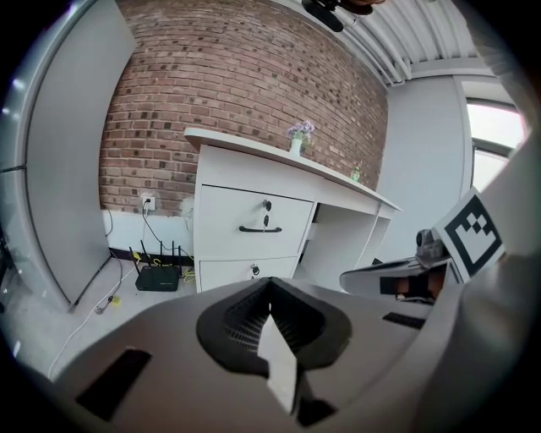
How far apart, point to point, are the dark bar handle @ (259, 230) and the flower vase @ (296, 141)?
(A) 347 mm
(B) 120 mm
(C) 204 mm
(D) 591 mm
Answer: D
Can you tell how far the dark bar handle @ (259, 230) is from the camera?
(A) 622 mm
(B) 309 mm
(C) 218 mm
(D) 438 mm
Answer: B
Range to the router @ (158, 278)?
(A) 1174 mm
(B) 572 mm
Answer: B
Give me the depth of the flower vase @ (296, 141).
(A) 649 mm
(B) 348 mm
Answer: A
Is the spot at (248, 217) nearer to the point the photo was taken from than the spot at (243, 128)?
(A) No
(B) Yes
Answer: B
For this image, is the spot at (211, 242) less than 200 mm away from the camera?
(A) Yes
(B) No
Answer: B
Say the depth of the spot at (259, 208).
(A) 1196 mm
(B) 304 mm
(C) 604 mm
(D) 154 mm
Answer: B
